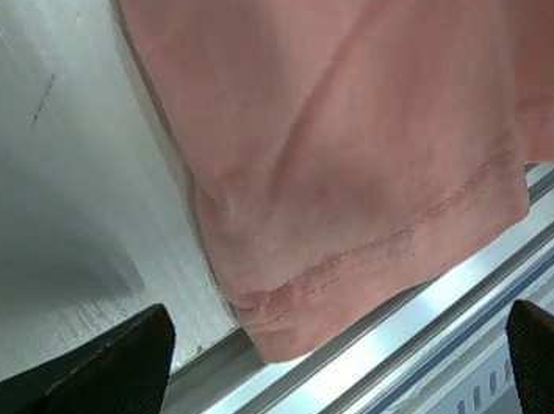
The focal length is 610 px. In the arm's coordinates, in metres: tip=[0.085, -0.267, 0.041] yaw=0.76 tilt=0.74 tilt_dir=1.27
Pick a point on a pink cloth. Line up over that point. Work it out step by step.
Pink cloth: at (362, 33)
Where the gripper would land: (267, 259)
Gap right in the picture ~ 0.034 m
Gap up in the picture ~ 0.056 m
Picture right, in the arm's axes = (cos(yaw), sin(yaw)) = (cos(0.76), sin(0.76)) = (0.725, 0.689)
Picture up, in the arm's axes = (-sin(yaw), cos(yaw)) = (-0.689, 0.725)
Move = gap right * picture right + gap up * picture up = 0.034 * (0.725, 0.689) + 0.056 * (-0.689, 0.725) = (-0.014, 0.064) m
New position = tip + move = (0.085, -0.267) + (-0.014, 0.064) = (0.071, -0.203) m
Length of the move = sqrt((-0.014)**2 + 0.064**2) = 0.066 m
Already lined up (within 0.02 m)? 0.066 >= 0.02, so no
